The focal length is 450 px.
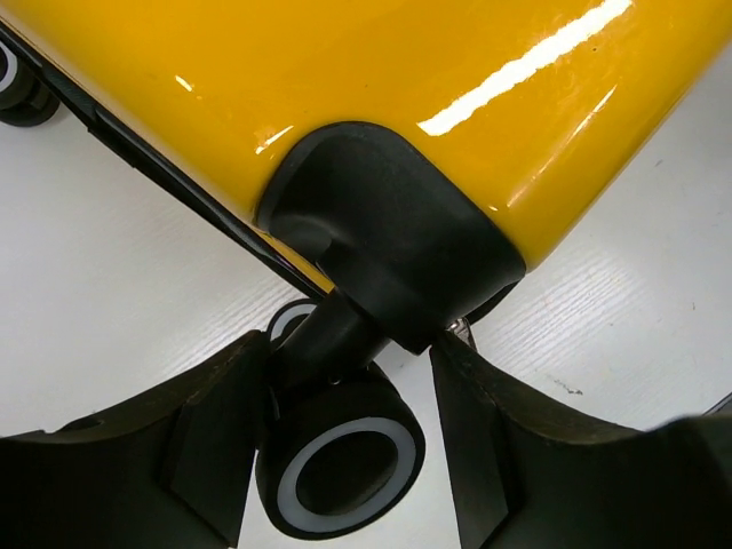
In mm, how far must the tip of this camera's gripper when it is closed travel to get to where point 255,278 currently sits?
200

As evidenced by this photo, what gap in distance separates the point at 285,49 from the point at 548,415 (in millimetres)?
92

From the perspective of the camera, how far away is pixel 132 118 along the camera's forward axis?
0.108 metres

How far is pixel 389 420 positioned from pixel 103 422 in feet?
0.255

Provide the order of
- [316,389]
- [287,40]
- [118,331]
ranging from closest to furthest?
[287,40] < [316,389] < [118,331]

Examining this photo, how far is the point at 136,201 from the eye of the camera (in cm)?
33.5

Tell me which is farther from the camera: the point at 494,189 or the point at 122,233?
the point at 122,233

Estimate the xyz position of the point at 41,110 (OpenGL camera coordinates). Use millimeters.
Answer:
(-254, 126, -335)

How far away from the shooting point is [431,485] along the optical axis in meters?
0.326

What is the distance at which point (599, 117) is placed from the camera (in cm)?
10.6

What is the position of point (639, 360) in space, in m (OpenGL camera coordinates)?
(0.207, -0.066, -0.335)

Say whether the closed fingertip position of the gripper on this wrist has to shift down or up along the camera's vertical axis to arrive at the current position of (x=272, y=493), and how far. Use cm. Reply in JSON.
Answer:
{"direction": "down", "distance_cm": 4.5}

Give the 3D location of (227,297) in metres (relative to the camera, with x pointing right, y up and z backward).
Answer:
(-0.108, -0.017, -0.331)

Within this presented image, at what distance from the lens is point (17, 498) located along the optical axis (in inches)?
1.76

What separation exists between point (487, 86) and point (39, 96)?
373 millimetres

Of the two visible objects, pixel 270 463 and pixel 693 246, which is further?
pixel 693 246

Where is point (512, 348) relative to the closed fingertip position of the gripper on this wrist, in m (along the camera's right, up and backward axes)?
(0.114, -0.040, -0.185)

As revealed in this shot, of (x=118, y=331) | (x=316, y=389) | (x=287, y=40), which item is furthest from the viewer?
(x=118, y=331)

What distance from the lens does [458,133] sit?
105 millimetres

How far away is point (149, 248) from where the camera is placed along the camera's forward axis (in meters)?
0.332

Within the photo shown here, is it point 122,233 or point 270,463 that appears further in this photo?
point 122,233

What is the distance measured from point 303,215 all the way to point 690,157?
368 mm

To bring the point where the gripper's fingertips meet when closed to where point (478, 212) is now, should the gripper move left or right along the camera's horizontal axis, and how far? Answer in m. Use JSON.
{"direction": "right", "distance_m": 0.033}

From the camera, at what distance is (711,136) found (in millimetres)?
349

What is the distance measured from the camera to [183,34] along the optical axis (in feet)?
0.318

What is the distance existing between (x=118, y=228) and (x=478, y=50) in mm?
319

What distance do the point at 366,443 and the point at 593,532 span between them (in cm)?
9.0
